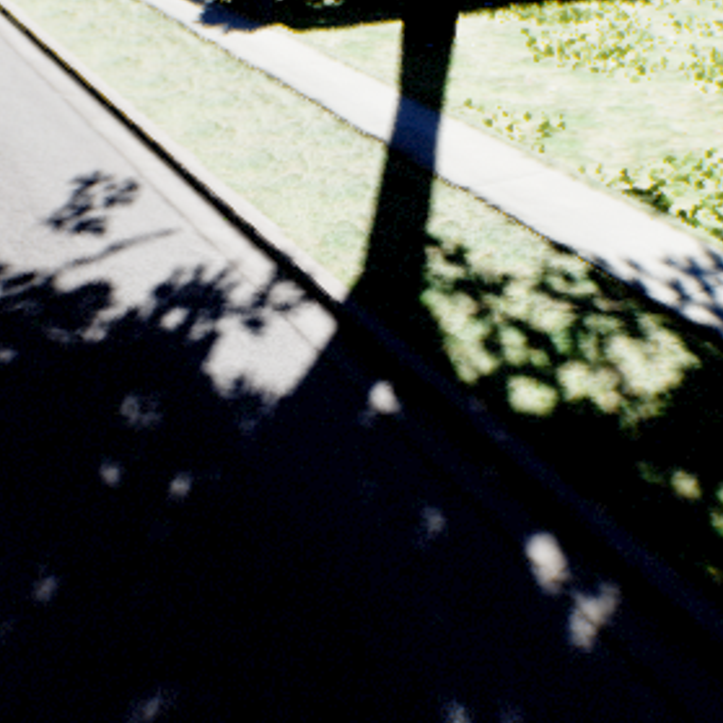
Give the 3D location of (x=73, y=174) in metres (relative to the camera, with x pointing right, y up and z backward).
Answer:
(-2.74, 1.77, -7.56)

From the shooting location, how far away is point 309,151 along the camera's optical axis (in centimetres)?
817

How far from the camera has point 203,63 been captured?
33.9ft

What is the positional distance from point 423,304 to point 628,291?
1.61 metres

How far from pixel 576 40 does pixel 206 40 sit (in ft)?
18.9

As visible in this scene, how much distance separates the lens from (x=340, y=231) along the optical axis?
6803 mm

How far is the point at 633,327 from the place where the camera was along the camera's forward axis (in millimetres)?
5981

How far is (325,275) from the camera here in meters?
6.20

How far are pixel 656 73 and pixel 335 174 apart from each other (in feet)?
20.7

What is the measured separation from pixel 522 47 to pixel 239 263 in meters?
7.87

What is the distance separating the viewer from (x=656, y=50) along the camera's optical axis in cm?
1278

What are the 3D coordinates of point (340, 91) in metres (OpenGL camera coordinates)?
(-0.27, 3.26, -9.79)

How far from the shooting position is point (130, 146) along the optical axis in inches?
324

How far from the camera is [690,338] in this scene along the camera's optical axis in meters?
5.93

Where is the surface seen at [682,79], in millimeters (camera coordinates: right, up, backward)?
(4406, 3926, -11581)

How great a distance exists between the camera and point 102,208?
7046 mm

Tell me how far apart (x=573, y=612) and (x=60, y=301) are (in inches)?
155

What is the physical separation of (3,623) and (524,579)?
8.03 feet
